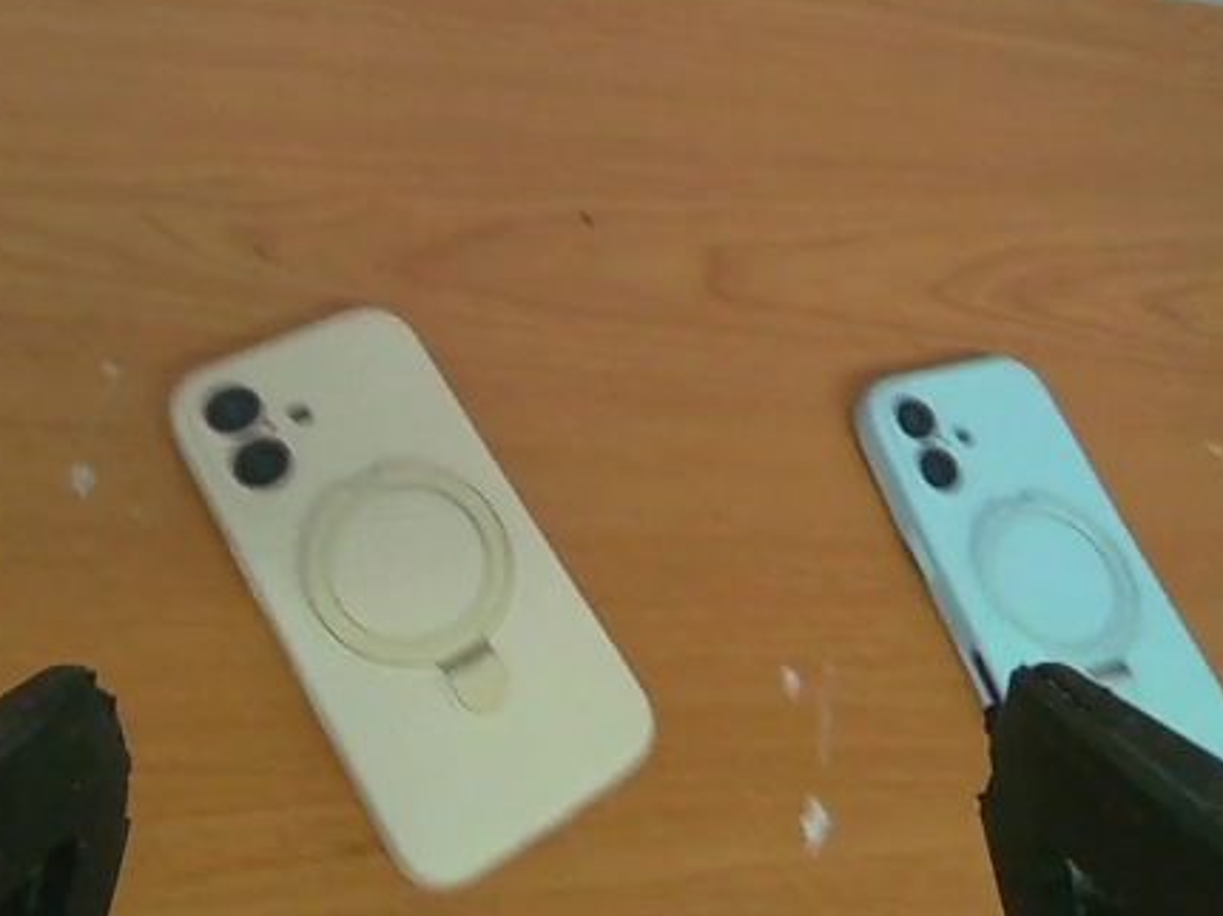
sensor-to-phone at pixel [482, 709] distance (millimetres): 283
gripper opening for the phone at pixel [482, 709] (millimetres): 74
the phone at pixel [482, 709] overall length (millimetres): 151
